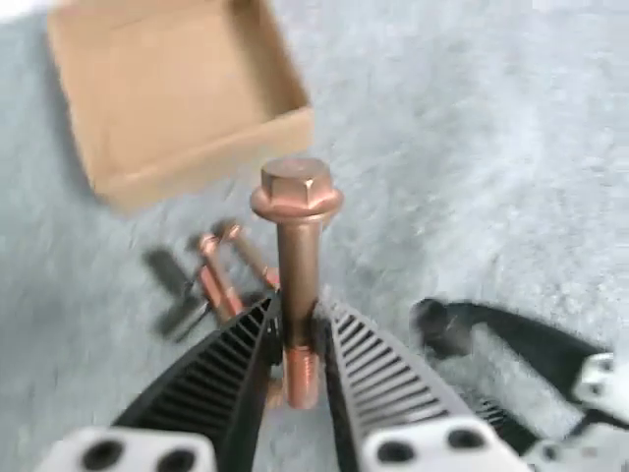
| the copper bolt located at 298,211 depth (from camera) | 10.4 centimetres |
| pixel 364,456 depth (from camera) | 7.0 centimetres |
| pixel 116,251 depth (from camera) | 32.9 centimetres |
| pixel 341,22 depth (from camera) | 37.6 centimetres |
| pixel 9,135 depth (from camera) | 35.2 centimetres |
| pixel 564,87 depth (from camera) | 36.1 centimetres |
